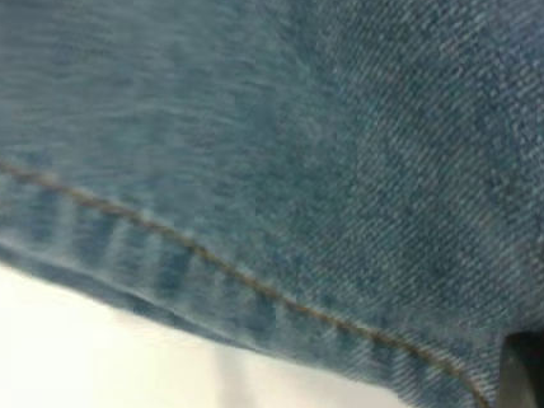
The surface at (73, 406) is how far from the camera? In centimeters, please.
16.2 cm

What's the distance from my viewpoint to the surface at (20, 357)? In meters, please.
0.159 m

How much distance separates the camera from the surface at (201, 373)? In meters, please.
0.158 m

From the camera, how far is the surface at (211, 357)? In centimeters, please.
15.6 cm

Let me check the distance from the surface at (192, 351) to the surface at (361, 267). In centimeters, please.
4.5 cm

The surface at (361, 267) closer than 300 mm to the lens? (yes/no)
yes

